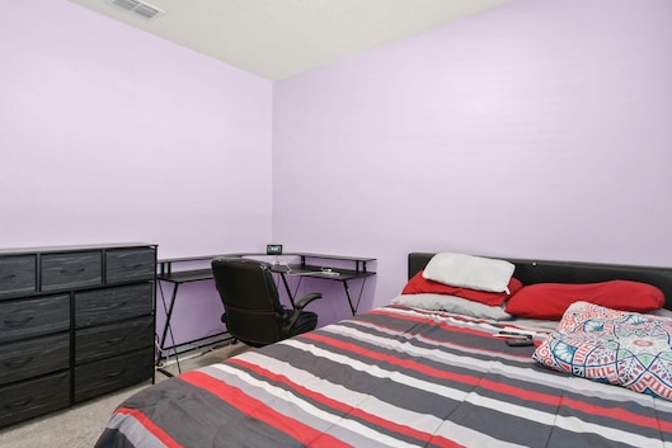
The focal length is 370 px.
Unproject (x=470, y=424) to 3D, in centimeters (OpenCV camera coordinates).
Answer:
(41, 61, 109)

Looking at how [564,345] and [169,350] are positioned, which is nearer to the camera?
[564,345]

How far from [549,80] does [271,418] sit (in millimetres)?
2734

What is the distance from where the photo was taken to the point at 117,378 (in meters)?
2.64

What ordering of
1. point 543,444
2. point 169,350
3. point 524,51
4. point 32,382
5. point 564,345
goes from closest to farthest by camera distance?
point 543,444
point 564,345
point 32,382
point 524,51
point 169,350

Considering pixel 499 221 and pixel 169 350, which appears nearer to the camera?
pixel 499 221

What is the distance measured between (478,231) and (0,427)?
3366 mm

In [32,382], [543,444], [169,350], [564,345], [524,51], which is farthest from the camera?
[169,350]

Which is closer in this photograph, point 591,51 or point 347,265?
point 591,51

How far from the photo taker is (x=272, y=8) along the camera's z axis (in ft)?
9.10

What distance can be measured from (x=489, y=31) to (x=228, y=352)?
11.8ft

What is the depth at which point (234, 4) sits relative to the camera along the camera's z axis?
2732 mm

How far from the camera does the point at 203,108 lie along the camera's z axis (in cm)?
365

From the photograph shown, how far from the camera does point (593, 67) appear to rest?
7.88 ft

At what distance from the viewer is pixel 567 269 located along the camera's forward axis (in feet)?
7.86

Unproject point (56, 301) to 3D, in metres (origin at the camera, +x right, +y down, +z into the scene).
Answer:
(-1.78, 0.50, 2.36)

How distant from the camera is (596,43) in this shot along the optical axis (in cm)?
240

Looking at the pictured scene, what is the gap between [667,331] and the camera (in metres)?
1.49

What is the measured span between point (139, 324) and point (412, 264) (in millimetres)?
2187

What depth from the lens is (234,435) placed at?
104 centimetres

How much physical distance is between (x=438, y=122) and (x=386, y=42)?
93cm

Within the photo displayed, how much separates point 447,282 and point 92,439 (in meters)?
2.41

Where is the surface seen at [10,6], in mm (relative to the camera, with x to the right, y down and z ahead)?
(-2160, -1442, 2506)
